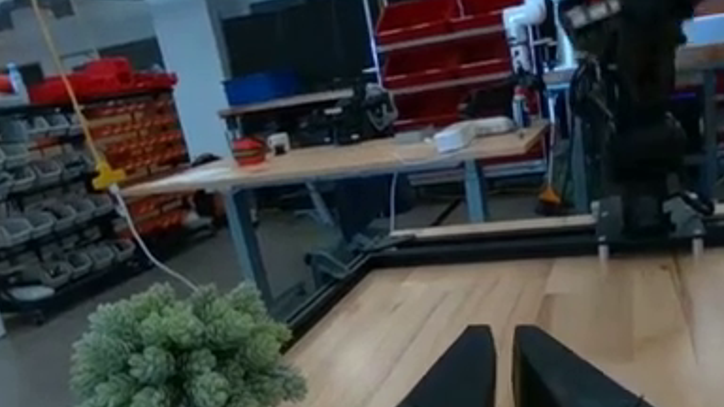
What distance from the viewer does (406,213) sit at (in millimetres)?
3809

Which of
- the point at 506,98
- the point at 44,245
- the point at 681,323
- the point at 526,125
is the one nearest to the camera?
the point at 681,323

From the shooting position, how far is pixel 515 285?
649 millimetres

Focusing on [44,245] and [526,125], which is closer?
[526,125]

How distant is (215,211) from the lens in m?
5.201

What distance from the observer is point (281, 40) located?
5269 mm

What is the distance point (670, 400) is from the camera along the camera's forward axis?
1.271 ft

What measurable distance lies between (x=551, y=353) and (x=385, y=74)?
5029 mm

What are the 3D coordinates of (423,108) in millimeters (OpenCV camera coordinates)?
(506, -754, 4941)

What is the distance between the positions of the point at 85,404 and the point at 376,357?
0.255 m

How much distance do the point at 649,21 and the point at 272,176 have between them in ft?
7.562

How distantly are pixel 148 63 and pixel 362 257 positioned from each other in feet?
18.266

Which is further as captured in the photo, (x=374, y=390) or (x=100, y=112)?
(x=100, y=112)

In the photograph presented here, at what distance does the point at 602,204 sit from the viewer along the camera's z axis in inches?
28.42

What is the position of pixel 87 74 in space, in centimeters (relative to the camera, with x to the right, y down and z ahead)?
(-194.3, -91.5, 482.8)

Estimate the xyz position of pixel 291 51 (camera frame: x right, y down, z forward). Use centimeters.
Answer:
(-54.9, -123.1, 526.1)

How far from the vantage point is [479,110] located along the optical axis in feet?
11.151

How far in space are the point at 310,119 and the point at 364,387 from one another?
3.137 meters

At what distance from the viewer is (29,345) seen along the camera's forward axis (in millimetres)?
3646

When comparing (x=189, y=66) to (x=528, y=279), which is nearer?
(x=528, y=279)

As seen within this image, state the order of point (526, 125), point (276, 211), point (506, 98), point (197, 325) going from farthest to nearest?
point (276, 211), point (506, 98), point (526, 125), point (197, 325)

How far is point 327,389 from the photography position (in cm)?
52.2

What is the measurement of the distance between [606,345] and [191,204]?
193.40 inches
